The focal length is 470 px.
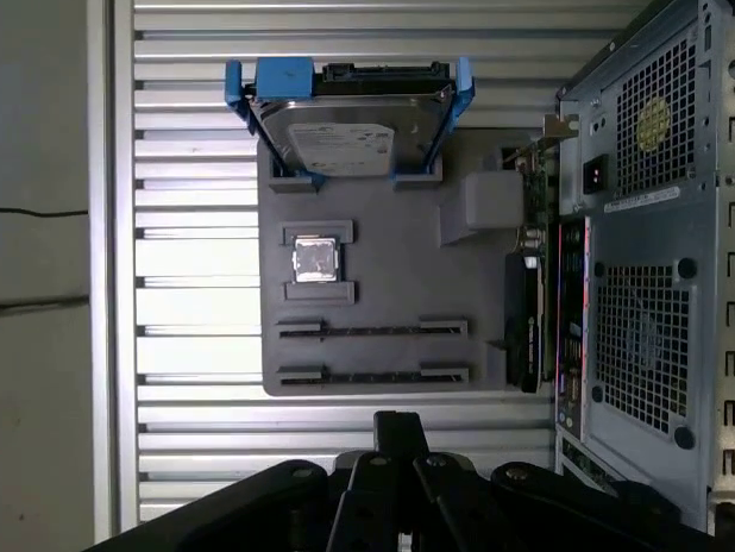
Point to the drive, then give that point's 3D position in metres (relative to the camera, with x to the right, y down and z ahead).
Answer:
[346,132], at (-0.012, -0.080, 0.264)

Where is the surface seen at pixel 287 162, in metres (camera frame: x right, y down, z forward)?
(-0.055, -0.077, 0.321)

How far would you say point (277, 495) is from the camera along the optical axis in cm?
9.6

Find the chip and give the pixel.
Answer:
[315,258]

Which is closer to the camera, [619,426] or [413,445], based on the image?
[413,445]

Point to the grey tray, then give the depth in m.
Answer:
[388,288], 0.368 m

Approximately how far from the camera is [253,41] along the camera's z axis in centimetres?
37.6

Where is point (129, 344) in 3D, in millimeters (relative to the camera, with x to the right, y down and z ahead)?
(-192, 55, 374)

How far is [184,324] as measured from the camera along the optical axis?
14.78 inches

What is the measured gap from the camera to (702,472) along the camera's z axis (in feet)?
0.696

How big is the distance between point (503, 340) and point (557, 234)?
0.096 metres

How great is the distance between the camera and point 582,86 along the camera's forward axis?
339 mm

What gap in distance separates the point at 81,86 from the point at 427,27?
108.3 centimetres

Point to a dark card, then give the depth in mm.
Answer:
(526, 336), 301 mm

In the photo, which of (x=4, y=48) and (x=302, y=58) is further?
(x=4, y=48)

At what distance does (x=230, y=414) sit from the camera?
1.232ft

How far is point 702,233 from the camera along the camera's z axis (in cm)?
21.5

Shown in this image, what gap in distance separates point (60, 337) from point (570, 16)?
126.3 cm

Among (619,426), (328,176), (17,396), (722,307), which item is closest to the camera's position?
(722,307)

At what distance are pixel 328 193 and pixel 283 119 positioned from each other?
128 mm

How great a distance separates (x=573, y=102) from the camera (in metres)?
0.366
